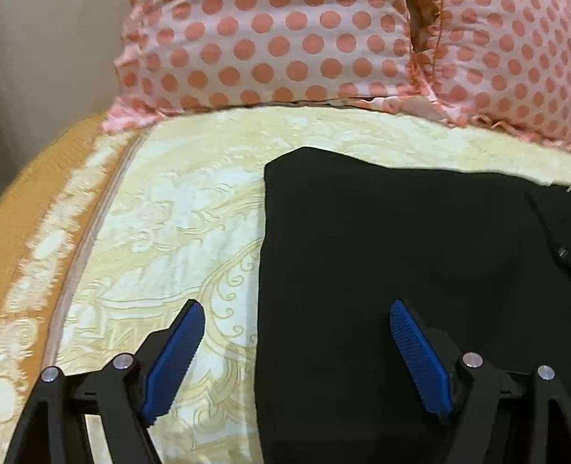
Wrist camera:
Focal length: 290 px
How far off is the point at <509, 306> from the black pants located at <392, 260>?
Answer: 80 millimeters
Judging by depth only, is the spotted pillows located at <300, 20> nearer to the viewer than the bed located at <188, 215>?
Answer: no
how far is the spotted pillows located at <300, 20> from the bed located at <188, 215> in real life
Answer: 294 millimeters
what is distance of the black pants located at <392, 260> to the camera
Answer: 152 millimeters
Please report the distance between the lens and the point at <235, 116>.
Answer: 354 millimeters
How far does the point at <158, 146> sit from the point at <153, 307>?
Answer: 222 millimeters
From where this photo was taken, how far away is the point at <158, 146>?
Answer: 309 millimeters
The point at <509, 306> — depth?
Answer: 124 millimeters
